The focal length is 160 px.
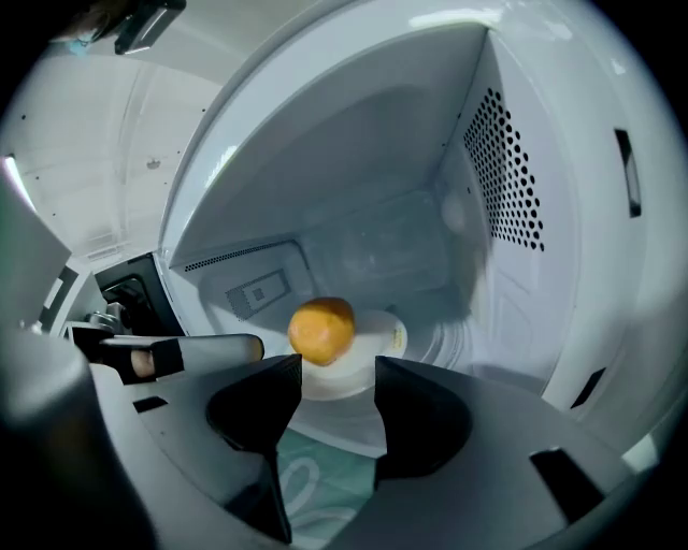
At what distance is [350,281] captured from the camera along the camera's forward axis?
0.353 metres

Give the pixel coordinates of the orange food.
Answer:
(321, 331)

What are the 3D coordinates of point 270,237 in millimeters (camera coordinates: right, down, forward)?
(-127, -66, 271)

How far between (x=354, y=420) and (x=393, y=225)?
0.926 ft

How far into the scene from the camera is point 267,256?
0.291 metres

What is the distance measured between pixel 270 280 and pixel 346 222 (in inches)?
7.43

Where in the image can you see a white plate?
(393, 335)

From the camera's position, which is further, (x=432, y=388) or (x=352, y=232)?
(x=352, y=232)

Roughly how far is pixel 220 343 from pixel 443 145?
0.697 feet

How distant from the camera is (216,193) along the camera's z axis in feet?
0.217

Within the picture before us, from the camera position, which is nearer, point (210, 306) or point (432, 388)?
point (432, 388)

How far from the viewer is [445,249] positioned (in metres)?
0.242

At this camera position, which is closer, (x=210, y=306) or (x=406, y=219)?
(x=210, y=306)

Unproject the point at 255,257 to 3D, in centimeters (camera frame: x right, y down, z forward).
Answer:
(-15.3, -3.2, 26.7)

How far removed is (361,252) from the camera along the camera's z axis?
32.3 centimetres

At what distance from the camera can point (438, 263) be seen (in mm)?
263

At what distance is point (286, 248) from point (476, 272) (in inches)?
12.63

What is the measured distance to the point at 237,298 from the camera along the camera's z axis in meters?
0.237

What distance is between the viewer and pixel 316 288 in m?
0.376
